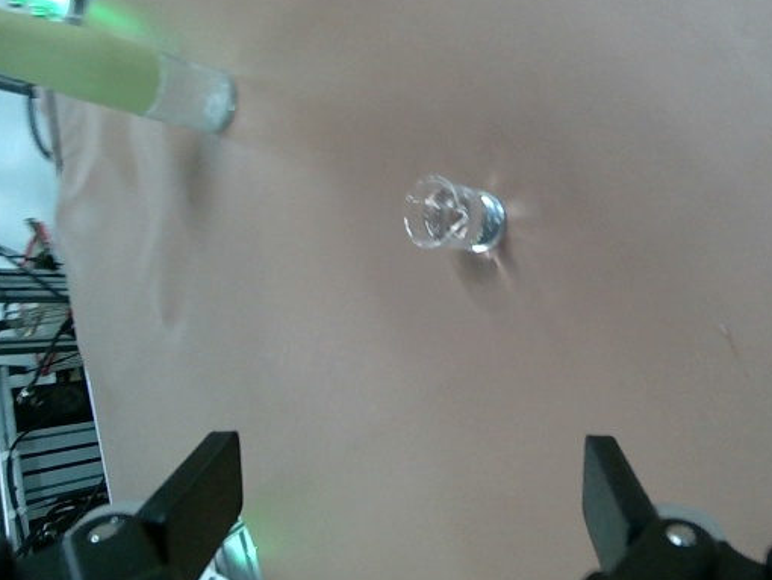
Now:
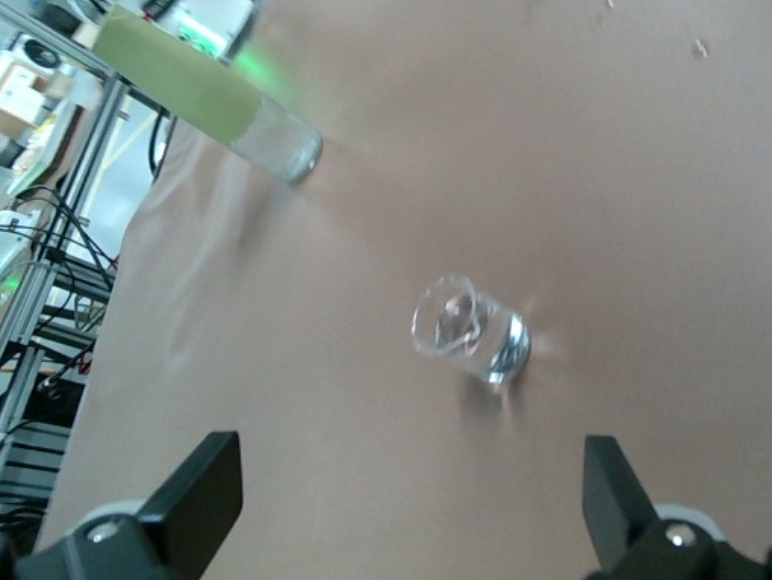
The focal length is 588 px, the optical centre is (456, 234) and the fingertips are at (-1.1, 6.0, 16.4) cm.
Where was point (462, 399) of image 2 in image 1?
[460, 271]
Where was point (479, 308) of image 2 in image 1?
[460, 197]
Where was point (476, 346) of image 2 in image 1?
[465, 229]
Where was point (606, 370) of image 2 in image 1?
[573, 213]
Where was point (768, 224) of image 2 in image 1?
[671, 61]
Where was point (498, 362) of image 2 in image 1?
[484, 235]
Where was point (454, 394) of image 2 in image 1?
[452, 270]
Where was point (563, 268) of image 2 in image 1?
[512, 141]
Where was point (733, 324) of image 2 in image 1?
[664, 151]
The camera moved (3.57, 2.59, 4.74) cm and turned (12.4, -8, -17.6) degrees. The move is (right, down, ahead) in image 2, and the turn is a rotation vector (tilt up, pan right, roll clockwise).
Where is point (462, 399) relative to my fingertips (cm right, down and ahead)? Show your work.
Same point in image 1: (460, 271)
Lens distortion: small
With the camera's turn undone = (460, 271) rotated by (-12.4, 8, 17.6) degrees = (511, 414)
Parallax in x = 511 - 462 = 49 px
Pixels from centre = 511 - 456 = 55 px
Depth = (focal length · move right - pixels from centre · move ahead) / parallax = (588 · 3.57 - 55 · 4.74) / 49 = (2099.16 - 260.7) / 49 = 1838.46 / 49 = 37.5 cm
Right of the camera = (x - centre x) · depth / focal length = (462 - 456) · 37.5 / 588 = 0.4 cm
Down from the camera = (y - centre y) · depth / focal length = (399 - 234) · 37.5 / 588 = 10.5 cm
Offset = (right, down, depth) - fingertips = (0.4, 10.5, 37.5) - (-1.1, 6.0, 16.4) = (1.5, 4.5, 21.1) cm
Would the fingertips close on that exact spot? no
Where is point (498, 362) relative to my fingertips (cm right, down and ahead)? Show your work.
Same point in image 1: (484, 235)
Lens distortion: small
With the camera's turn undone = (484, 235) rotated by (-12.4, 8, 17.6) degrees = (546, 385)
Parallax in x = 546 - 498 = 48 px
Pixels from centre = 546 - 456 = 90 px
Depth = (focal length · move right - pixels from centre · move ahead) / parallax = (588 · 3.57 - 90 · 4.74) / 48 = (2099.16 - 426.6) / 48 = 1672.56 / 48 = 34.8 cm
Right of the camera = (x - centre x) · depth / focal length = (498 - 456) · 34.8 / 588 = 2.5 cm
Down from the camera = (y - centre y) · depth / focal length = (362 - 234) · 34.8 / 588 = 7.6 cm
Offset = (right, down, depth) - fingertips = (2.5, 7.6, 34.8) - (-1.1, 6.0, 16.4) = (3.6, 1.6, 18.4) cm
Would the fingertips close on that exact spot? no
